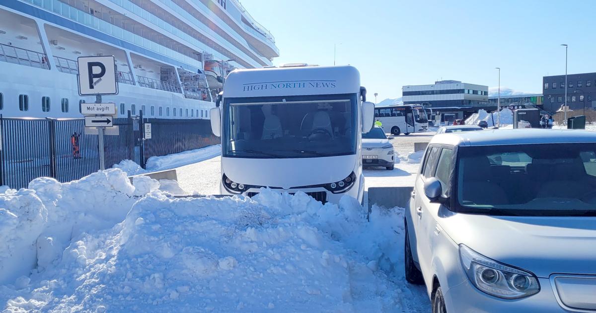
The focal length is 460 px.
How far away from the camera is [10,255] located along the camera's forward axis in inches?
190

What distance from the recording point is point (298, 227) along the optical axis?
5.23 metres

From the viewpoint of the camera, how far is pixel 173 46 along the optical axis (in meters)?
37.6

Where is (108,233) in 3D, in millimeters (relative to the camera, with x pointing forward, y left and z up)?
(5574, 2286, -932)

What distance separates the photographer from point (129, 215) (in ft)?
17.6

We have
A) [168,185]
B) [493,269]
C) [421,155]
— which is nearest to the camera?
[493,269]

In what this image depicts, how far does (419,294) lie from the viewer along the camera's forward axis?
4.83 metres

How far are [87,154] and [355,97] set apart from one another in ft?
41.3

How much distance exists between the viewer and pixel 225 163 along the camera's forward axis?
752 centimetres

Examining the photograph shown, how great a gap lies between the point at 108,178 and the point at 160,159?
51.7 feet

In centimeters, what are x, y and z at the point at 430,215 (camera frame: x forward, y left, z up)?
(404, -116, -52)

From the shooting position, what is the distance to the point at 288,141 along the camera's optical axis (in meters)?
7.47

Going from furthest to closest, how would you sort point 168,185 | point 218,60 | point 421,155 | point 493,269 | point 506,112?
point 506,112 > point 218,60 > point 421,155 > point 168,185 > point 493,269

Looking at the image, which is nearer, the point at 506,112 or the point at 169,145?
the point at 169,145

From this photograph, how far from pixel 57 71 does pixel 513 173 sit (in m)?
21.6

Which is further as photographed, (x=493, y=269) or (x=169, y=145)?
(x=169, y=145)

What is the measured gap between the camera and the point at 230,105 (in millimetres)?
7855

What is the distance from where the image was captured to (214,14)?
44.8 metres

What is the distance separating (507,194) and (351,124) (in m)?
4.10

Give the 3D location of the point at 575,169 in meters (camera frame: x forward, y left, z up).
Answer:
(3.76, -2.26, -0.11)

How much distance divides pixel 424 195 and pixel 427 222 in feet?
1.81

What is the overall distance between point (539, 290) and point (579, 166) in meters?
1.63

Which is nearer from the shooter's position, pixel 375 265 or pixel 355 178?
pixel 375 265
